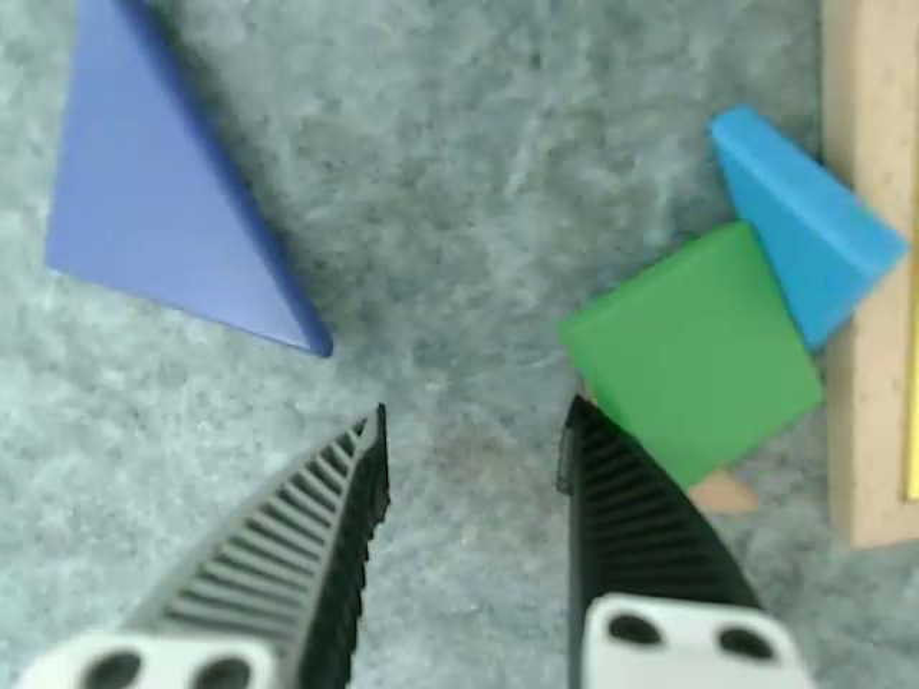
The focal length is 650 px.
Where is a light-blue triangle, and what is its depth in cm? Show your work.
Position in the image: (804, 237)
Opposite edges: (724, 174), (862, 298)
Span in pixels = √((862 - 724)² + (298 - 174)²) = 186 px
True span ≈ 2.6 cm
Distance = focal length × true span / span in pixels = 650 × 2.6 / 186 = 9.1 cm
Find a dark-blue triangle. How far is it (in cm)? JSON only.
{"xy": [160, 201], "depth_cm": 9.2}
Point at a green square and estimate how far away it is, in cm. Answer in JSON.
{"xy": [692, 352], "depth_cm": 9.8}
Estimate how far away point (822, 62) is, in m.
0.10
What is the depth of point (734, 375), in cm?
10.0
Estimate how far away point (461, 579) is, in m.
0.13
